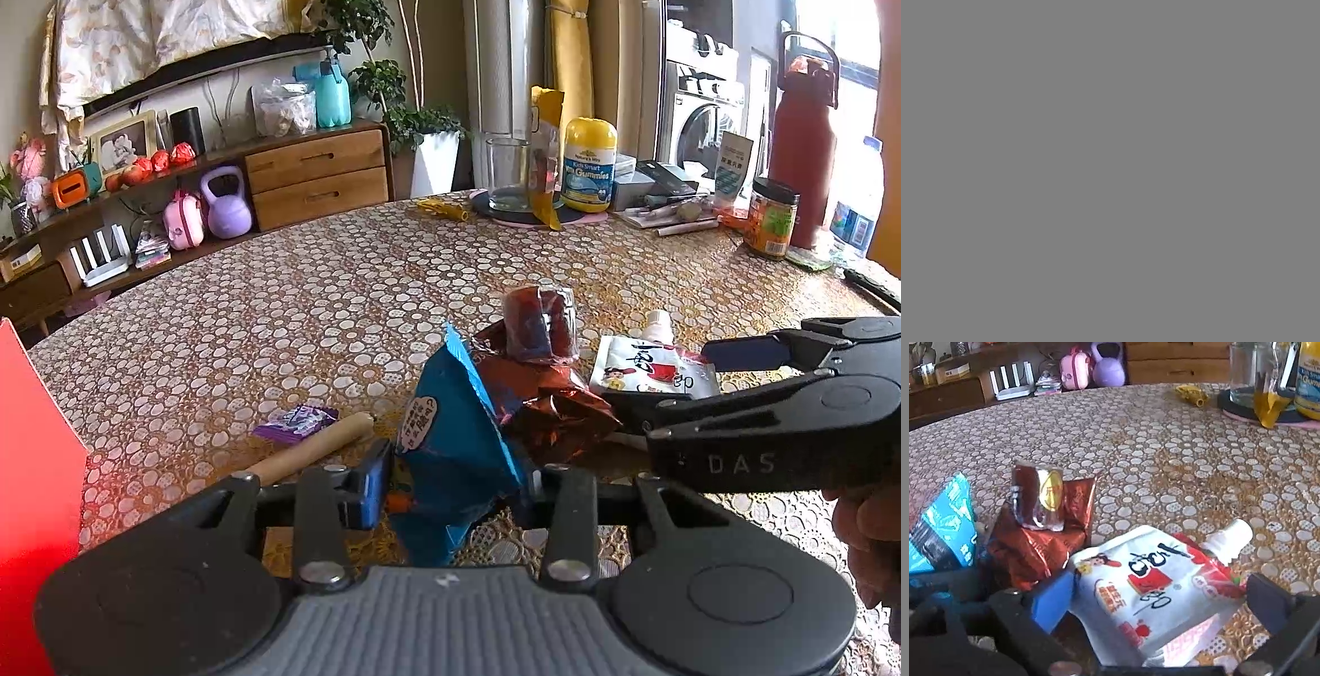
Q1. distance the blue packet at (x=938, y=535) and the spot at (x=1250, y=347)
1: 1.126 metres
2: 0.208 metres
3: 0.641 metres
4: 0.365 metres
A1. 4

Q2. For this photo, is the spot at (x=1250, y=347) or the blue packet at (x=938, y=535) closer to the camera?
1: the spot at (x=1250, y=347)
2: the blue packet at (x=938, y=535)
A2. 2

Q3. Quick one: the spot at (x=1144, y=360) nearer the lens than the spot at (x=1090, y=431)?
1: No
2: Yes
A3. 1

Q4. Distance of the spot at (x=1282, y=435) from the lens?
1: 0.089 metres
2: 0.135 metres
3: 0.310 metres
4: 0.205 metres
A4. 3

Q5. What distance is the spot at (x=1233, y=656) from the camera at?
1: 0.139 metres
2: 0.071 metres
3: 0.537 metres
4: 0.273 metres
A5. 1

Q6. distance from camera to the spot at (x=1272, y=529)?
1: 0.817 metres
2: 0.101 metres
3: 0.203 metres
4: 0.407 metres
A6. 3

Q7. I'd like the distance from the camera to the spot at (x=948, y=540).
1: 0.616 metres
2: 0.075 metres
3: 0.306 metres
4: 0.152 metres
A7. 4

